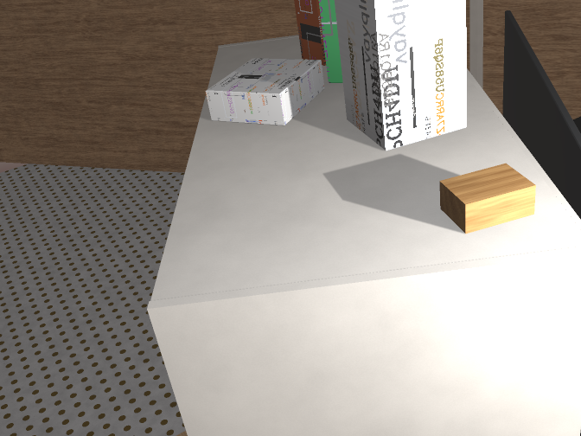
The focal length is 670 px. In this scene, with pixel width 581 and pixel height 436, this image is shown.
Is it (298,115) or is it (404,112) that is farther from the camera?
(298,115)

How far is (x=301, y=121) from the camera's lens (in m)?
0.549

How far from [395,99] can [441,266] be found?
155mm

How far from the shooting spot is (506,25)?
3.332 feet

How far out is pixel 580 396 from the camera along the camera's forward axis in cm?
39.7

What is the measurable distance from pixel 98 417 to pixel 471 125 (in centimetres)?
224.0

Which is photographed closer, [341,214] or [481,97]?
[341,214]

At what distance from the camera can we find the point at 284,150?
0.506 metres

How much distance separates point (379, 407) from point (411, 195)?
13.2cm

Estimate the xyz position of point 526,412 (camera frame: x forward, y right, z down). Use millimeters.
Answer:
(403, 145, 119)

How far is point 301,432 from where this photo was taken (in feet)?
1.339

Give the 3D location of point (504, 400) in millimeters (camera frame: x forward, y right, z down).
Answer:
(398, 129, 110)

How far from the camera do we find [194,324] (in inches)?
14.32

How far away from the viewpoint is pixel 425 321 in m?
0.365

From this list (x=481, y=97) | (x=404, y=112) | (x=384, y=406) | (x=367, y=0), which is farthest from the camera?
(x=481, y=97)

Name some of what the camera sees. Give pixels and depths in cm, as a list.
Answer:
- box [265, 91]: 54.1 cm
- block [487, 197]: 36.9 cm

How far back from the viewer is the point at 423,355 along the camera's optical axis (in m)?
0.378

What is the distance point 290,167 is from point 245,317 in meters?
0.150
